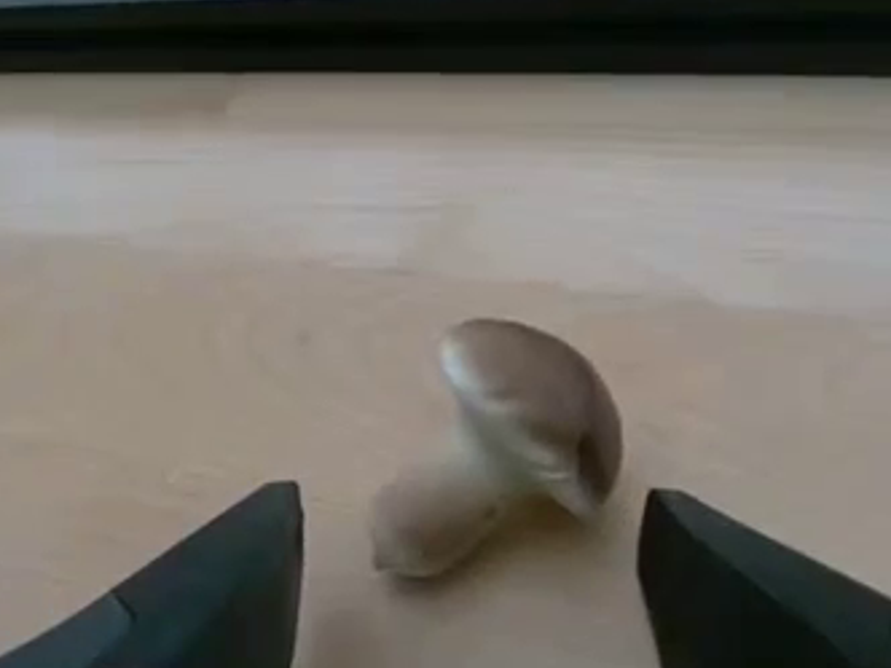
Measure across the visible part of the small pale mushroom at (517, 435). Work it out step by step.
True span ≈ 3.1 cm
Edges: (466, 556), (559, 339)
Span in the image = √((559 - 466)² + (556 - 339)²) = 236 px
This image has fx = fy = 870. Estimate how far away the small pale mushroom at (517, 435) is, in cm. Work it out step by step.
Distance from the camera = focal length · true span / span in the image = 870 · 3.1 / 236 = 11.4 cm
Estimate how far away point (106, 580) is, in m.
0.126
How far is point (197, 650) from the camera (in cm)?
6.5
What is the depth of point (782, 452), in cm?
11.6
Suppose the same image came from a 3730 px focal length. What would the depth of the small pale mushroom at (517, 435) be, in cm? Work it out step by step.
Distance from the camera = focal length · true span / span in the image = 3730 · 3.1 / 236 = 49.0 cm
